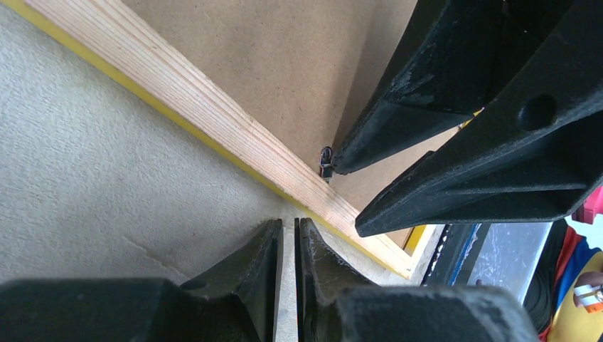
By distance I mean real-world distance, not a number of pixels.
- Measure how far the point at column 291, row 262 and the point at column 175, row 241 are from each other.
- Roughly 6.7 centimeters
- Measure how far the point at column 17, row 144 and the point at column 321, row 33 are from each other.
- Roughly 11.2 centimeters
- Measure how far the point at column 206, row 108 and the point at column 398, row 213 are from each other.
- Roughly 7.9 centimeters
- From the camera, how far is the point at column 175, row 241?
- Roughly 11.9 centimeters
- i need the depth for the point at column 291, row 262
- Roughly 16.6 centimeters
- What is the depth value of the point at column 321, row 33?
- Roughly 13.2 centimeters
